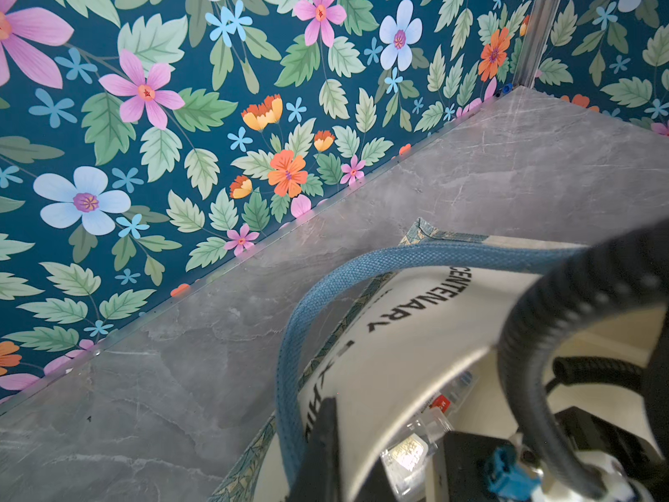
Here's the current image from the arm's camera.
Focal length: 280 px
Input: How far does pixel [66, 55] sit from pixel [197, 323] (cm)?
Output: 32.9 centimetres.
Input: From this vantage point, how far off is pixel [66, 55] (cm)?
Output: 28.5 centimetres.
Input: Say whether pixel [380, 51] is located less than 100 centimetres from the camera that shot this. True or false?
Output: True.
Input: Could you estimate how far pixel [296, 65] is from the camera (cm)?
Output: 39.2 centimetres.
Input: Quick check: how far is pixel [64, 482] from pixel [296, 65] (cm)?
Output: 57.4 centimetres.
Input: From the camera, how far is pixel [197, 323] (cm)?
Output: 44.2 centimetres.
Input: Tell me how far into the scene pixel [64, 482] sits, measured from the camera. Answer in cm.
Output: 34.9 centimetres.
